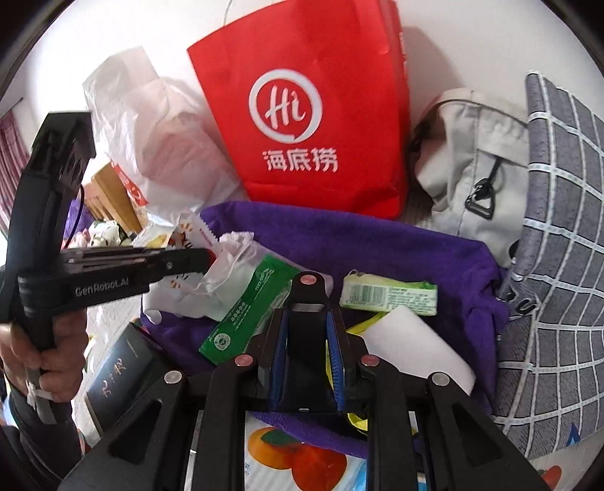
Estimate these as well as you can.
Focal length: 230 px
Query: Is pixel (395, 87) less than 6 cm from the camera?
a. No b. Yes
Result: a. No
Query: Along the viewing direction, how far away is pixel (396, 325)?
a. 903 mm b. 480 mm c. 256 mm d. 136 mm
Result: d. 136 mm
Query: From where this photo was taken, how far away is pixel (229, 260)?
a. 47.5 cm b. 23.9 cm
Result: b. 23.9 cm
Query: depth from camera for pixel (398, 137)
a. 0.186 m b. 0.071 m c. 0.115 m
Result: a. 0.186 m
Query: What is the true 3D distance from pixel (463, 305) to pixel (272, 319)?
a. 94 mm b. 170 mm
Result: b. 170 mm
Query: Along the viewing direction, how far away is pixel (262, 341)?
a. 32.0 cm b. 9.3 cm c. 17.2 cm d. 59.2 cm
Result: b. 9.3 cm
